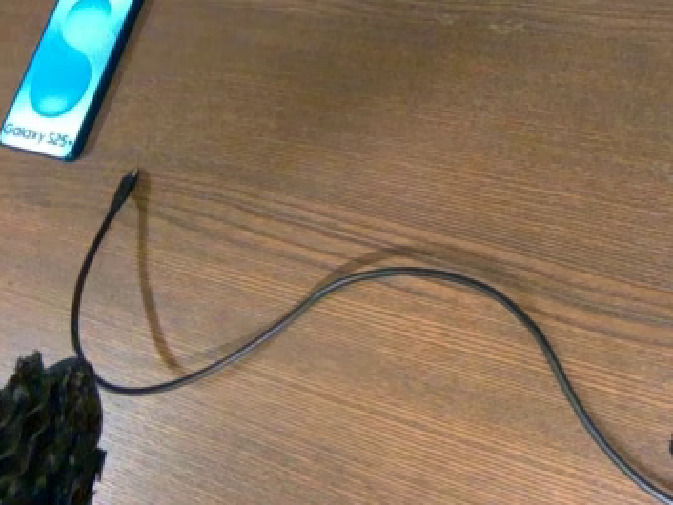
I want to add a text label beside the smartphone on its side facing the gripper. Should it go to the left or right of the smartphone? Format: JSON
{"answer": "right"}

Should the gripper head left in the camera's view if it wants to get sideways closer to the smartphone? Format: JSON
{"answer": "yes"}

